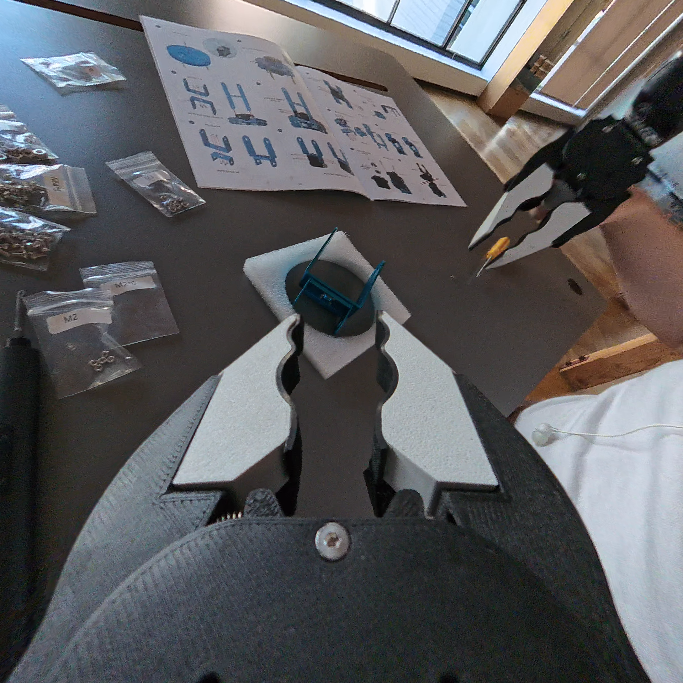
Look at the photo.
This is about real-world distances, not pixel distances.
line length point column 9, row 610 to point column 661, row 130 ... 482 millimeters
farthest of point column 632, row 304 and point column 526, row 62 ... point column 526, row 62
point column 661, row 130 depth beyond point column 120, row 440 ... 66 millimeters
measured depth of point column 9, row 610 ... 112 millimeters
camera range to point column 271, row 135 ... 333 millimeters
